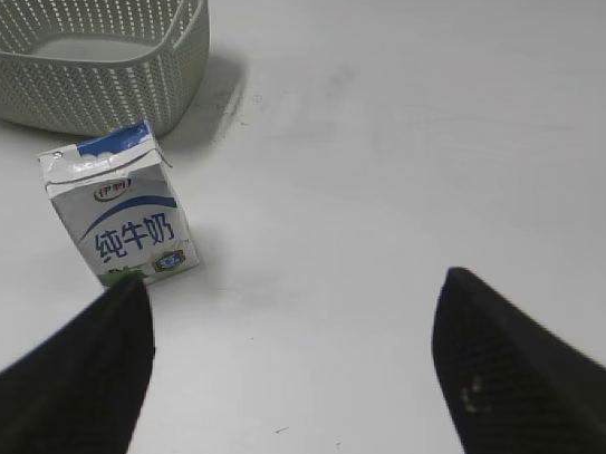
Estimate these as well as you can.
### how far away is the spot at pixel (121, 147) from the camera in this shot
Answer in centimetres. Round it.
29

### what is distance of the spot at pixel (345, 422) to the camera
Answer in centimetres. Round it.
30

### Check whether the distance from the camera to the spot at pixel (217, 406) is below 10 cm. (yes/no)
no

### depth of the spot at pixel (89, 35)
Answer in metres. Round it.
0.52

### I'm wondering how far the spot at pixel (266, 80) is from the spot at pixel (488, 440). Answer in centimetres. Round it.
41

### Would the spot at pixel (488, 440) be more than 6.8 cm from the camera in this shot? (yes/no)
yes

